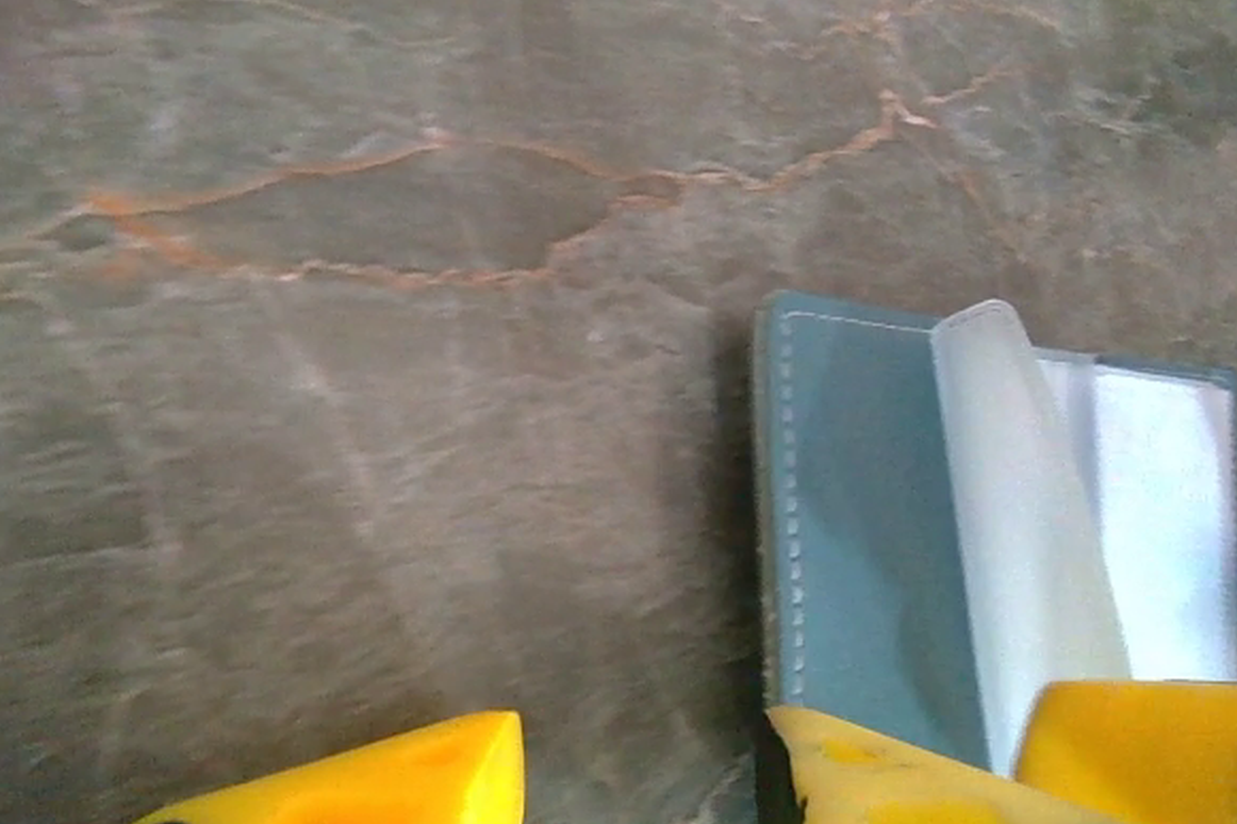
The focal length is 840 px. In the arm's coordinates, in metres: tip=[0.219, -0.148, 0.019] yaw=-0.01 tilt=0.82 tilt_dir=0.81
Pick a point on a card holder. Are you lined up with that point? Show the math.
Card holder: at (861, 507)
Going straight down, the gripper lands at: (571, 735)
Error right in the picture ≈ 0.039 m
Error up in the picture ≈ 0.028 m
Picture right, in the arm's axes = (cos(yaw), sin(yaw)) = (cos(-0.01), sin(-0.01)) = (1.000, -0.010)
Picture up, in the arm's axes = (-sin(yaw), cos(yaw)) = (0.010, 1.000)
Move = error right × picture right + error up × picture up = 0.039 × (1.000, -0.010) + 0.028 × (0.010, 1.000) = (0.039, 0.028) m
New position = tip + move = (0.219, -0.148) + (0.039, 0.028) = (0.258, -0.120) m
Distance to move = √(0.039² + 0.028²) = 0.048 m
Lined up (within 0.02 m)? 0.048 ≥ 0.02, so no
